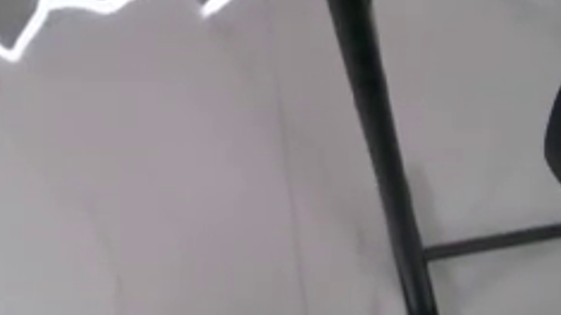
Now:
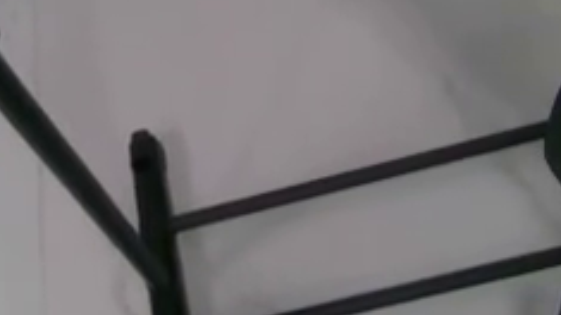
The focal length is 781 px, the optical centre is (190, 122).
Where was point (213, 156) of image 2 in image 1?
[457, 194]
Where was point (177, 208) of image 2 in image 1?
[426, 241]
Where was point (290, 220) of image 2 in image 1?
[534, 258]
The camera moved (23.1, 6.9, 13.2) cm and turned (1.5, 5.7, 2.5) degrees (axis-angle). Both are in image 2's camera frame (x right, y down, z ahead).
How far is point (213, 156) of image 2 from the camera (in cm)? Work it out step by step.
Same point in image 1: (457, 194)
Lens distortion: small
Without the rotation = (457, 194) rotated by (-1.5, -5.7, -2.5) degrees = (377, 203)
Parallax in x = 377 - 213 = 164 px
Pixels from centre = 377 - 190 = 187 px
Depth = (focal length · move right - pixels from centre · move ahead) / parallax = (781 · 23.1 - 187 · 13.2) / 164 = (18041.1 - 2468.4) / 164 = 15572.7 / 164 = 95.0 cm
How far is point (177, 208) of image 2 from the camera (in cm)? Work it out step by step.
Same point in image 1: (426, 241)
Lens distortion: small
Without the rotation = (426, 241) rotated by (-1.5, -5.7, -2.5) degrees = (349, 250)
Parallax in x = 349 - 177 = 172 px
Pixels from centre = 349 - 190 = 159 px
Depth = (focal length · move right - pixels from centre · move ahead) / parallax = (781 · 23.1 - 159 · 13.2) / 172 = (18041.1 - 2098.8) / 172 = 15942.3 / 172 = 92.7 cm
